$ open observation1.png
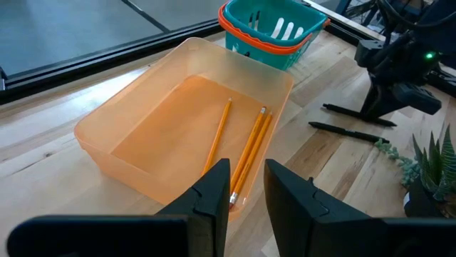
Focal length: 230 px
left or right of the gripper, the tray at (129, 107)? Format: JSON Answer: {"value": "left"}
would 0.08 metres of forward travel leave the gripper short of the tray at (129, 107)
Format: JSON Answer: {"value": true}
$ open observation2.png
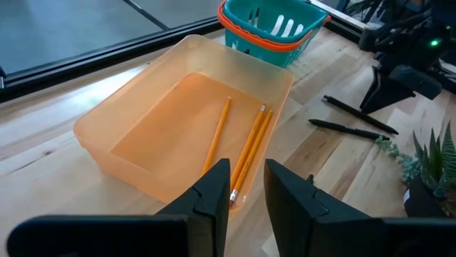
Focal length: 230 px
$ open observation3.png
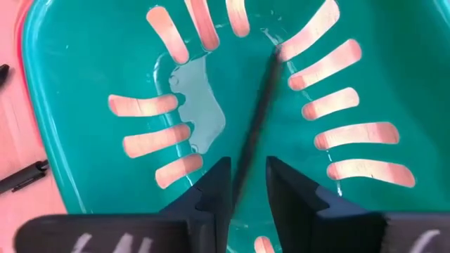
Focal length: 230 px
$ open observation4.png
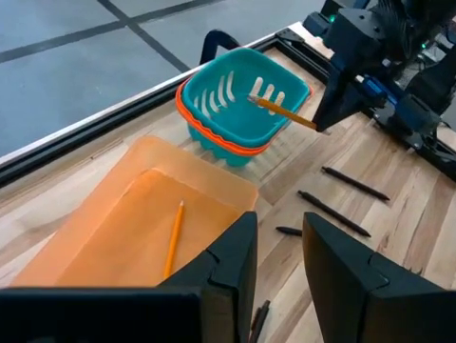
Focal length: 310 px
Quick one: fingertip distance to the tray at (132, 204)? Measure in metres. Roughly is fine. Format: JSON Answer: {"value_m": 0.38}
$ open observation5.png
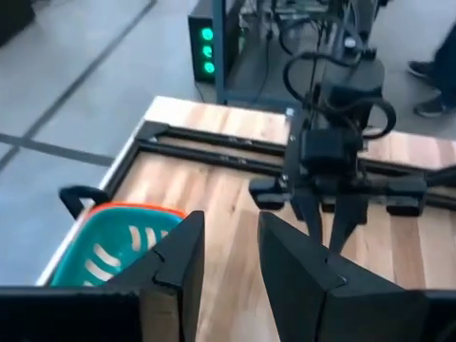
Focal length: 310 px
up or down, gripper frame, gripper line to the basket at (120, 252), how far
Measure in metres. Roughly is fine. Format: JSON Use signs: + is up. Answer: {"up_m": -0.24}
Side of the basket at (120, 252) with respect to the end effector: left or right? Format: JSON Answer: {"value": "left"}
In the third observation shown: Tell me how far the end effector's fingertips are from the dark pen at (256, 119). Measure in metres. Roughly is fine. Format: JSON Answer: {"value_m": 0.08}
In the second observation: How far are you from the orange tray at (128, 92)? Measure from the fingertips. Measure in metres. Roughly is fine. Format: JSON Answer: {"value_m": 0.23}
